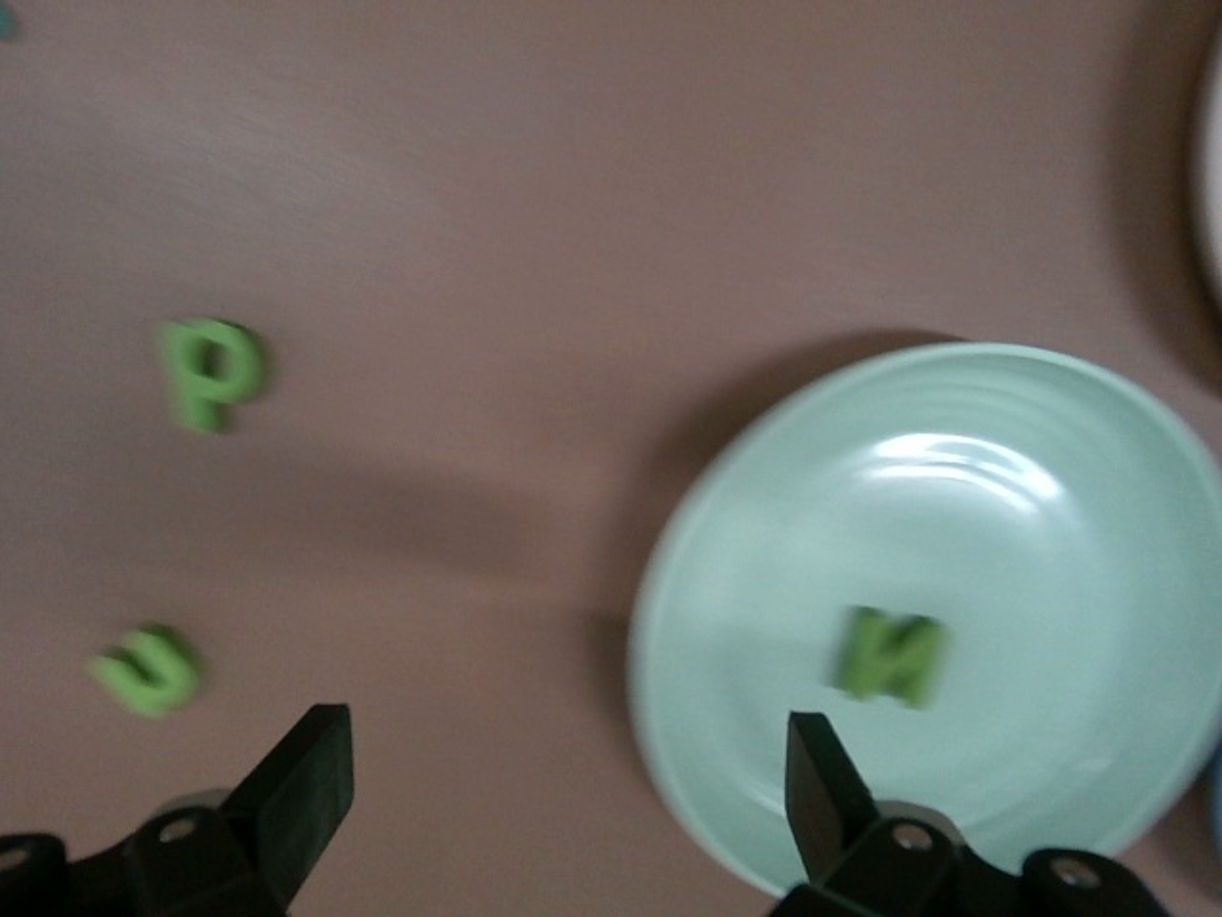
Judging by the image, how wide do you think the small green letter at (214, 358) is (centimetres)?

2.9 cm.

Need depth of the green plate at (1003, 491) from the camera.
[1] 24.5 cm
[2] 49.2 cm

1

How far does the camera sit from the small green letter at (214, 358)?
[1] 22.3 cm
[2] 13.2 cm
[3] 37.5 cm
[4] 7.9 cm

1

